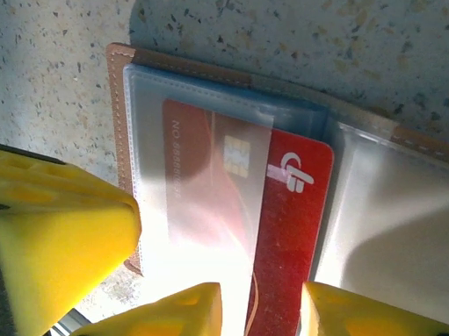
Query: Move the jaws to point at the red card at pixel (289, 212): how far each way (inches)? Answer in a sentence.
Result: The alignment correction needed for the red card at pixel (289, 212) in the gripper's own frame is 0.3 inches to the right and 0.9 inches up.
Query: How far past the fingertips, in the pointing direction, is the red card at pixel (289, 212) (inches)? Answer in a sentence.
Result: The along-axis distance from the fingertips to the red card at pixel (289, 212) works out to 0.4 inches.
